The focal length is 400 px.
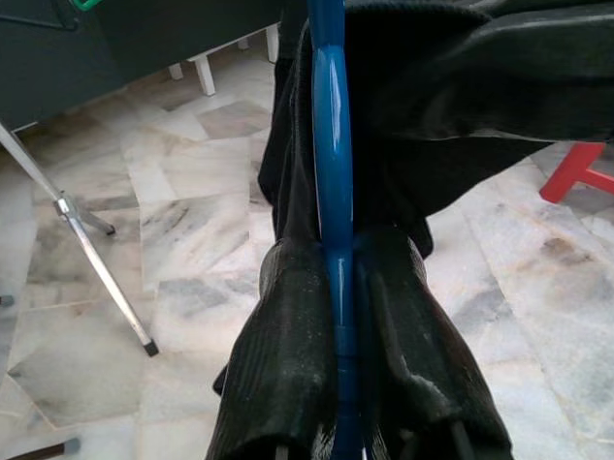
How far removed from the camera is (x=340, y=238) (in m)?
0.088

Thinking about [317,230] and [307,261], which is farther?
[317,230]

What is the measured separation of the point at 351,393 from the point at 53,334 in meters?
1.061

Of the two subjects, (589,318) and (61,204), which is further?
(589,318)

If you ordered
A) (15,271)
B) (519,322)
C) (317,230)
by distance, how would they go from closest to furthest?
(317,230)
(519,322)
(15,271)

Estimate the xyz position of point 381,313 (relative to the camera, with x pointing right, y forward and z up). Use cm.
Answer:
(1.2, 6.2, -1.3)

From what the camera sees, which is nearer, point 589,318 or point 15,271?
point 589,318

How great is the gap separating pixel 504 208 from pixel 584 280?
269mm

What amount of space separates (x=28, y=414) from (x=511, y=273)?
112.3cm

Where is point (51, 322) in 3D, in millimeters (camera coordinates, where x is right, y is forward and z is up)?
(-608, 939, -222)

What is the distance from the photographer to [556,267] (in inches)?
38.41

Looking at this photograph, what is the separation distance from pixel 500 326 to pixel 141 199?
1.057m

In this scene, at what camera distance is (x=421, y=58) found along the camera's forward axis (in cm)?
9.2

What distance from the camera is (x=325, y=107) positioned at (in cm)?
8.3

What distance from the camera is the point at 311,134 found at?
0.096 meters

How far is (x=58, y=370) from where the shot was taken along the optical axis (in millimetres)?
863

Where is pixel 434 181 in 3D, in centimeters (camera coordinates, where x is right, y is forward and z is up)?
(4.1, 12.6, 1.6)

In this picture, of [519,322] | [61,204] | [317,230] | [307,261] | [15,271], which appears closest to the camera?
[307,261]

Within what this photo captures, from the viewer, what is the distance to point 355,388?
7.1cm

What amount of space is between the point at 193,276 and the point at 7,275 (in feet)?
1.653

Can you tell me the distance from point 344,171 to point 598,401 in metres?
0.964

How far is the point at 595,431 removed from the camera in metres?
0.744

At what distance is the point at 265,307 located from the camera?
0.209 ft
